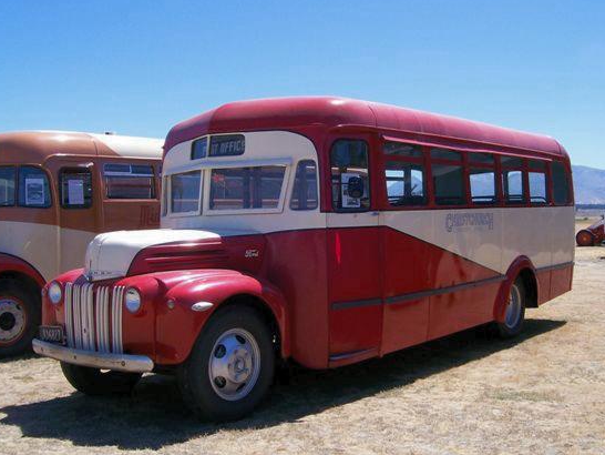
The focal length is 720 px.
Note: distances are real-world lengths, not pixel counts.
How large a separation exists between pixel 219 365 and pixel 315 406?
107 cm

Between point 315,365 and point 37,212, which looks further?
point 37,212

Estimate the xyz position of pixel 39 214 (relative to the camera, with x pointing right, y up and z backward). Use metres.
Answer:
(-3.43, 0.17, -9.36)

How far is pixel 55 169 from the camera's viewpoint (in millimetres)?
9532

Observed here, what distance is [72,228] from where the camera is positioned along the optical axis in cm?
961

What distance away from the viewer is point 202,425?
18.8 feet

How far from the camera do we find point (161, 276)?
18.6 ft

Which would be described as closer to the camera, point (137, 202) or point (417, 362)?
point (417, 362)

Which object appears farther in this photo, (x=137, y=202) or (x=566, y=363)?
(x=137, y=202)

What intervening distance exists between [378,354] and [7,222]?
17.3ft

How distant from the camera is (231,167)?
675 cm

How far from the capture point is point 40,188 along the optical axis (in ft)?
30.9

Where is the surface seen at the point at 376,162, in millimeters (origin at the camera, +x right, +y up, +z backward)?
(705, 620, -6866)

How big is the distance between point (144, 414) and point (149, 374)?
5.16 feet

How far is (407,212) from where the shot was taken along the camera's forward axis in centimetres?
729

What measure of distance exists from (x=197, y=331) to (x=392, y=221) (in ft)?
8.01

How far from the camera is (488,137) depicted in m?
8.99

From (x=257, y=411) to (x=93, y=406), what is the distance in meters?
1.54

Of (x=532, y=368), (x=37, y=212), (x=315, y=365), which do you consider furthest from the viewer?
(x=37, y=212)

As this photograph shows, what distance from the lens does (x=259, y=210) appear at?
6.62m

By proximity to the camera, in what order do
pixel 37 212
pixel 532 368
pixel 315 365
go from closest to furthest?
pixel 315 365 < pixel 532 368 < pixel 37 212

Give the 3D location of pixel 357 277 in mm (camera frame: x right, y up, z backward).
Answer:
(508, -467, -6629)

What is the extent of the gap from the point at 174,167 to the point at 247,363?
8.03 ft
